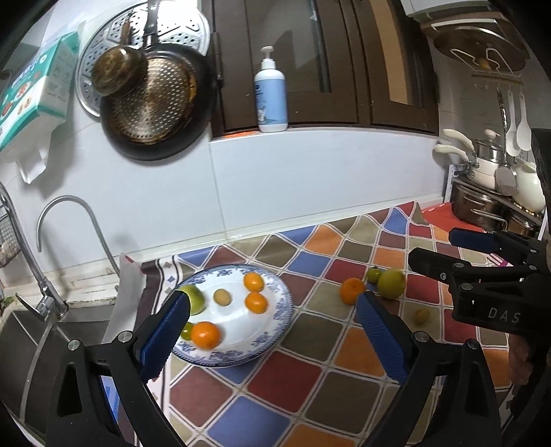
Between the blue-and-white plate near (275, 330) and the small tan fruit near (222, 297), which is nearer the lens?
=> The blue-and-white plate
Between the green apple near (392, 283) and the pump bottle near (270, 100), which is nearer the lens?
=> The green apple
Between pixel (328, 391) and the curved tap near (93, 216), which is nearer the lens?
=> Pixel (328, 391)
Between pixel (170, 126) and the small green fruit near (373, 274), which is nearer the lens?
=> Pixel (170, 126)
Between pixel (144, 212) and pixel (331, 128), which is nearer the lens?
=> Pixel (144, 212)
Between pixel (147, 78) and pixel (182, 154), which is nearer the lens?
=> Pixel (147, 78)
